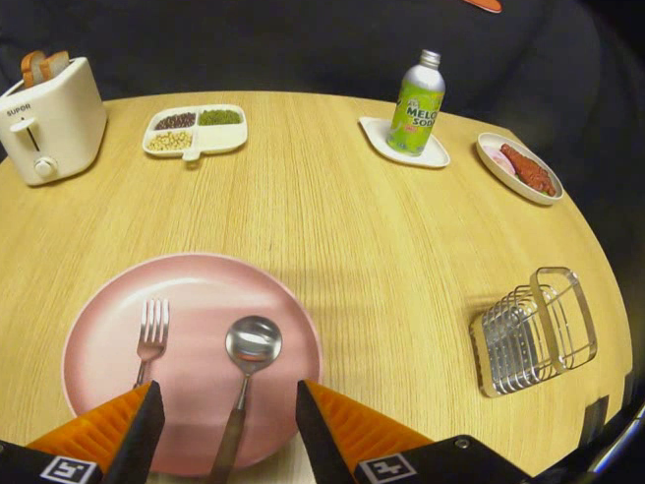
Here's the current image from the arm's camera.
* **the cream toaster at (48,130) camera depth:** 27.5 centimeters
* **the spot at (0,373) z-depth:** 16.3 centimeters
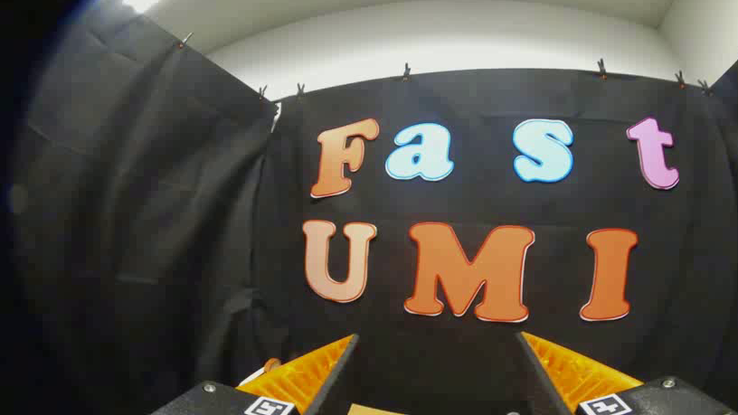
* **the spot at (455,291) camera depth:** 76.1 centimeters
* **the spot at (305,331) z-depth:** 97.7 centimeters
